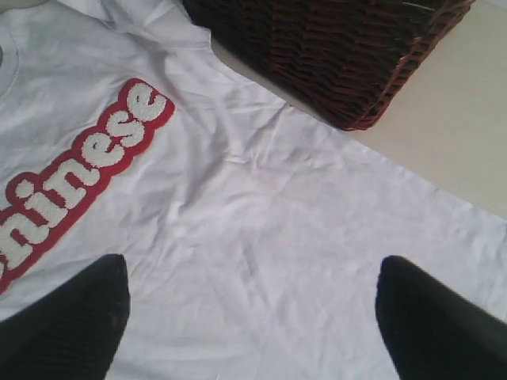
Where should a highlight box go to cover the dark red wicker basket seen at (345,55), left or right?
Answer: Right
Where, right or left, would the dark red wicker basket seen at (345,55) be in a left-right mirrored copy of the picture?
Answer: Left
